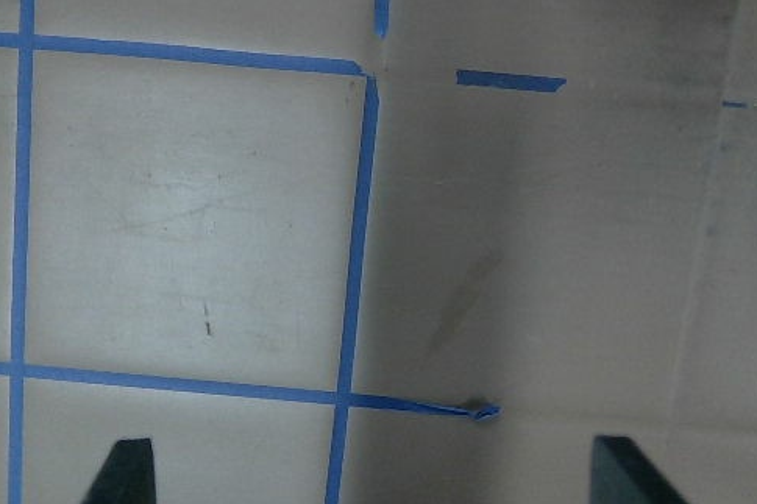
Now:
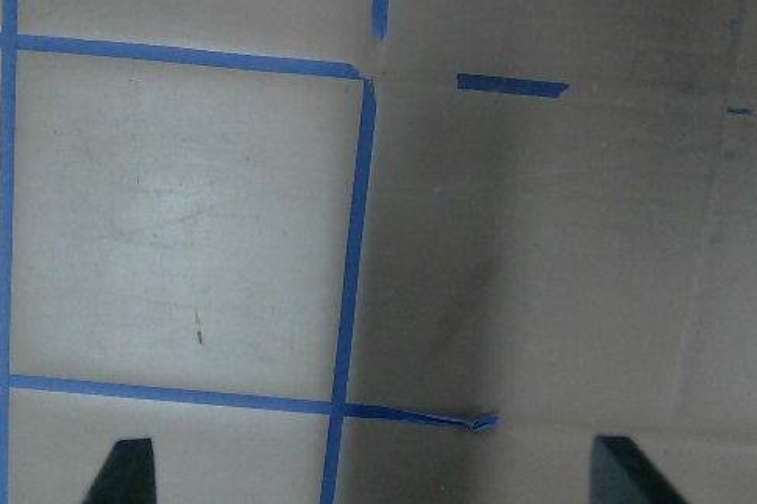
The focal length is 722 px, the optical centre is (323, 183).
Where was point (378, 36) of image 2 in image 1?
[380, 34]
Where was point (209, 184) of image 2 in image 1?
[218, 179]
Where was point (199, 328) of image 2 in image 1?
[207, 319]
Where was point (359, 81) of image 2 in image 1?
[362, 78]
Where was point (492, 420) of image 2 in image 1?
[494, 410]
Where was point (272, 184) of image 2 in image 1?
[278, 178]
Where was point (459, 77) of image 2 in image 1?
[459, 73]
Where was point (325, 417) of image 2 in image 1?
[330, 407]
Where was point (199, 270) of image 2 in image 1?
[207, 262]
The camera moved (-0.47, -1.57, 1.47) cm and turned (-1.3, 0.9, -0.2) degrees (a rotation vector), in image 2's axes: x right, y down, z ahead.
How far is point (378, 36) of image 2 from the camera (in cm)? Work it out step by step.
Match in image 1: (380, 34)
Lens distortion: small
With the camera's turn undone = (380, 34) rotated by (1.3, -0.9, 0.2) degrees = (369, 17)
Disparity in y = 17 - 36 = -19 px
Pixels from centre = 17 - 183 = -166 px
Depth = (focal length * move down - pixels from centre * move ahead) / disparity = (722 * (-1.57) - (-166) * 1.47) / (-19) = (-1133.54 - (-244.02)) / (-19) = -889.52 / (-19) = 46.8 cm
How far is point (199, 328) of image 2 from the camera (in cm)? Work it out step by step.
Match in image 1: (207, 319)
Lens distortion: small
With the camera's turn undone = (207, 319) rotated by (1.3, -0.9, 0.2) degrees = (195, 302)
Disparity in y = 302 - 328 = -26 px
Pixels from centre = 302 - 183 = 119 px
Depth = (focal length * move down - pixels from centre * move ahead) / disparity = (722 * (-1.57) - 119 * 1.47) / (-26) = (-1133.54 - 174.93) / (-26) = -1308.47 / (-26) = 50.3 cm
